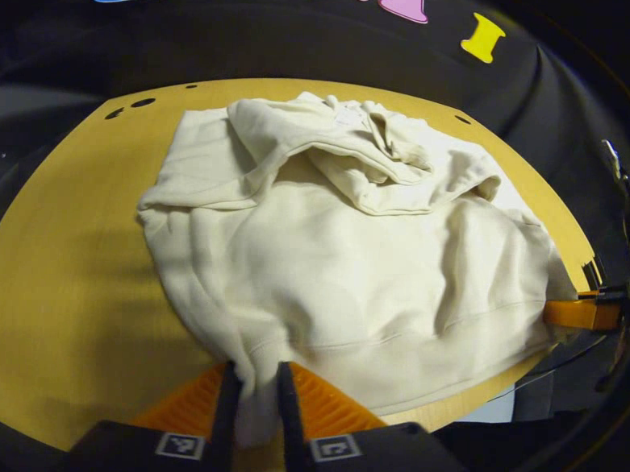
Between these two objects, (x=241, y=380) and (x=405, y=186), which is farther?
(x=405, y=186)

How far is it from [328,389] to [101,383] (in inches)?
5.68

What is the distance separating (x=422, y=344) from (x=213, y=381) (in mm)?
132

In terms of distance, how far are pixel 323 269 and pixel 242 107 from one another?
23.8 centimetres

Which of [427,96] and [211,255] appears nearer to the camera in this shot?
[211,255]

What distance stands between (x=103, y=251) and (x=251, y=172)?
0.147 metres

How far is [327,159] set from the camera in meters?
0.222

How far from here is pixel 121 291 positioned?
14.2cm

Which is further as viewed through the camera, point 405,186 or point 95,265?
point 405,186

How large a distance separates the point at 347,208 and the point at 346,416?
6.66 inches

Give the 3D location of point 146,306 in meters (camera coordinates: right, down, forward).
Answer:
(-0.112, 0.053, 0.140)

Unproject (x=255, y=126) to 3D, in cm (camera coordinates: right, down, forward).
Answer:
(-5.4, -12.7, 23.3)

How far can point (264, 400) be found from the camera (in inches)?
4.28

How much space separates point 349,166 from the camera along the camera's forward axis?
0.217 m

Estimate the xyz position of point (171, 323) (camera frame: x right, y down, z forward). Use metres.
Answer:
(-0.090, 0.063, 0.136)

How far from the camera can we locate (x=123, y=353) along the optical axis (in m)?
0.114

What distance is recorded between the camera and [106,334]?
0.119 m

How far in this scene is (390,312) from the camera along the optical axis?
0.162 m

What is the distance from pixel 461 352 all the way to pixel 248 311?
15.3 cm

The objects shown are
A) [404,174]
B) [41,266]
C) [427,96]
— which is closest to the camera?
[41,266]

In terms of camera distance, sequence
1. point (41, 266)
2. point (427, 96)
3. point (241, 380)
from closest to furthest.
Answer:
1. point (241, 380)
2. point (41, 266)
3. point (427, 96)

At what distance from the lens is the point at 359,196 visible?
212 millimetres

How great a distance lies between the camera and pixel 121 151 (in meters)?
0.261
